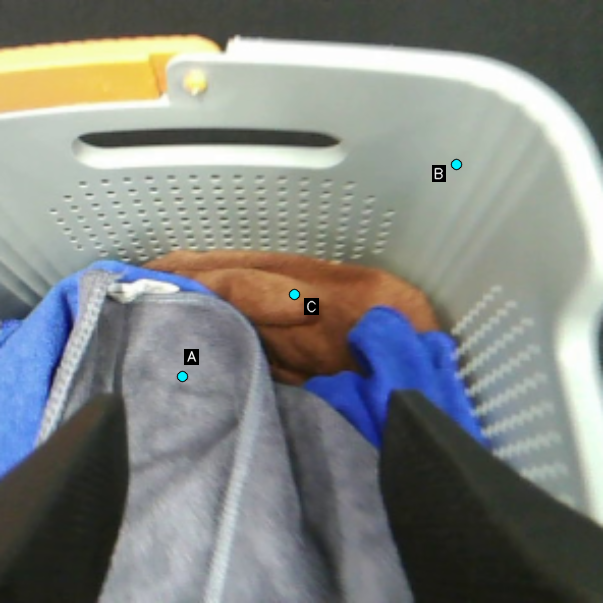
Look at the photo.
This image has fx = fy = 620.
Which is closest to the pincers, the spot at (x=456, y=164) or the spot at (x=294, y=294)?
the spot at (x=456, y=164)

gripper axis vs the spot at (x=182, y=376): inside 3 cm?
no

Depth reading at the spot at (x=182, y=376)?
27.2 cm

